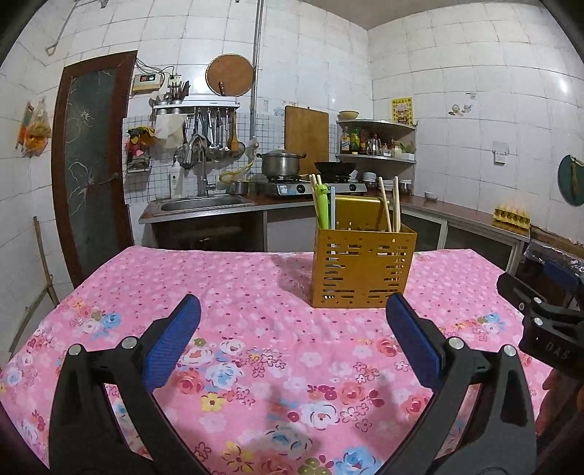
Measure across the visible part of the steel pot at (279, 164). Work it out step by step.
Real size ≈ 16.7 cm
Edge pixels: (281, 149), (282, 176)
Size in pixels = √((282 - 281)² + (176 - 149)²) = 27 px
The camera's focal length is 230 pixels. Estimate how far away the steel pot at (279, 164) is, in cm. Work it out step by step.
Depth = focal length × real size / size in pixels = 230 × 16.7 / 27 = 142.3 cm
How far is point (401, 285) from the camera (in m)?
0.323
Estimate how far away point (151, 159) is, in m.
1.224
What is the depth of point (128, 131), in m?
0.966
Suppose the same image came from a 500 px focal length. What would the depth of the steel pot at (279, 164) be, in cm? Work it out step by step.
Depth = focal length × real size / size in pixels = 500 × 16.7 / 27 = 309.3 cm
